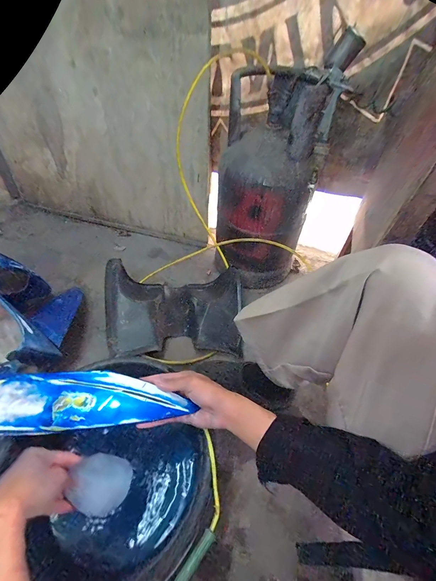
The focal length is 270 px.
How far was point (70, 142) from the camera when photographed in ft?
3.38

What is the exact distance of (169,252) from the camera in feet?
3.66

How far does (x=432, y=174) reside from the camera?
568 mm

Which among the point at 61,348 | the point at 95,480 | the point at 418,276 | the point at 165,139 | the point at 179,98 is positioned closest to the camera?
the point at 418,276

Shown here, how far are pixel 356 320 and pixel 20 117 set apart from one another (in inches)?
54.66

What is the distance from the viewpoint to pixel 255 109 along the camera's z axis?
808 mm

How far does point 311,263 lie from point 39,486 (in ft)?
3.42

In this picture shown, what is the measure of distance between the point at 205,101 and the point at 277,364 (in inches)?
30.62

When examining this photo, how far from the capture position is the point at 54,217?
128.5 cm

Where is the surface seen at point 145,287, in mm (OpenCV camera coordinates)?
(-241, -9, 876)

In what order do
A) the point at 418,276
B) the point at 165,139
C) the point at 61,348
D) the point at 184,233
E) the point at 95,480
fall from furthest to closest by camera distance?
the point at 184,233, the point at 165,139, the point at 61,348, the point at 95,480, the point at 418,276

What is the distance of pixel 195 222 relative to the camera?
3.499ft

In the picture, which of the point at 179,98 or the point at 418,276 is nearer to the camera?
the point at 418,276

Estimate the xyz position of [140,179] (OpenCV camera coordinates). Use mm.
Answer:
(-300, -428, 1020)

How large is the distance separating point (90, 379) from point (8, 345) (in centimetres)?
44.7

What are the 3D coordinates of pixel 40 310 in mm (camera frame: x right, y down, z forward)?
(-460, 53, 688)

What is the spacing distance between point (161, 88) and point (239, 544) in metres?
1.16

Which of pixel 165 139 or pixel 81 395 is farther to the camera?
pixel 165 139

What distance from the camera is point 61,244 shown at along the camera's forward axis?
117.9cm

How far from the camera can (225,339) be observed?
2.623 ft

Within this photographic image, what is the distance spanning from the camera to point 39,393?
0.40m

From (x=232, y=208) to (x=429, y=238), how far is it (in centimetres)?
49.9
